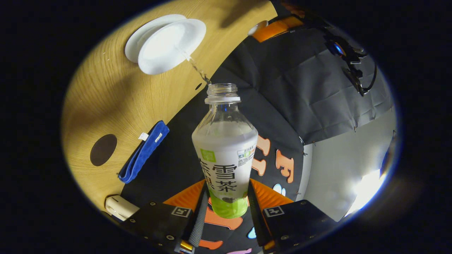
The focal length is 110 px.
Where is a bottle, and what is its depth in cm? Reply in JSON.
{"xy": [225, 133], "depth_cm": 7.7}
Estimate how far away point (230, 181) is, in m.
0.09
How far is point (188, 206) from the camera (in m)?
0.07
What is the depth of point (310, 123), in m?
0.84
